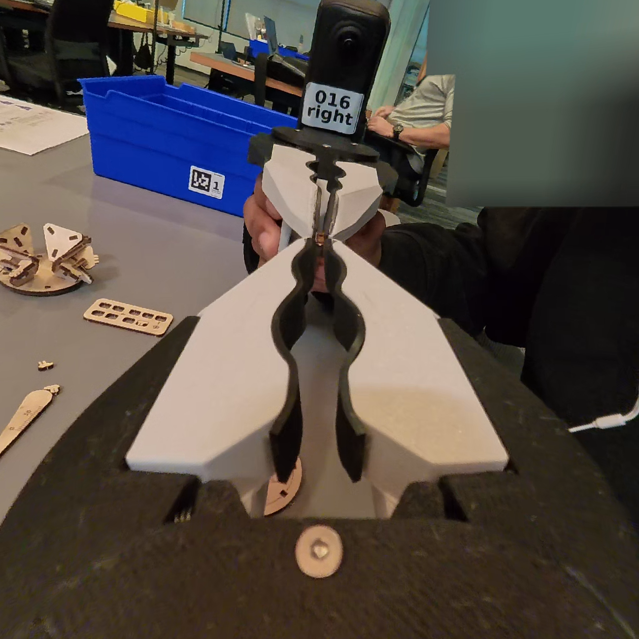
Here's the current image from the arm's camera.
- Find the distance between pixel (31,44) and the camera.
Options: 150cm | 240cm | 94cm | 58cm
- 240cm
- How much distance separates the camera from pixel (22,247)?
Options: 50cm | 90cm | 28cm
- 28cm
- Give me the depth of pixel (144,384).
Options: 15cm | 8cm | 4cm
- 8cm
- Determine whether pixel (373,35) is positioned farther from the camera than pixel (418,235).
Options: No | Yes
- No
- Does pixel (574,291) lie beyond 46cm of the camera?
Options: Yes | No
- No
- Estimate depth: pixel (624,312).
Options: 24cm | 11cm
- 24cm
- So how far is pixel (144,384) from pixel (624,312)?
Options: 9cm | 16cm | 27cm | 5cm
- 27cm
